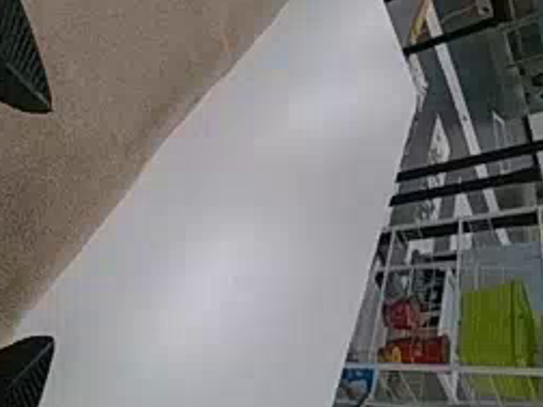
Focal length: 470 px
farther from viewpoint the surface at 434,194 vs the surface at 132,26 ... the surface at 434,194
farther from viewpoint the surface at 145,261 vs the surface at 44,296 ... the surface at 145,261
farther from viewpoint the surface at 341,244 vs the surface at 470,225 ... the surface at 470,225
the surface at 123,345 distance to camera ... 320 mm
d(the surface at 341,244, the surface at 44,296) ... 422 mm
spatial distance the surface at 145,261 to the surface at 434,194 ... 2462 mm
the surface at 470,225 → the surface at 132,26 length ... 1989 mm
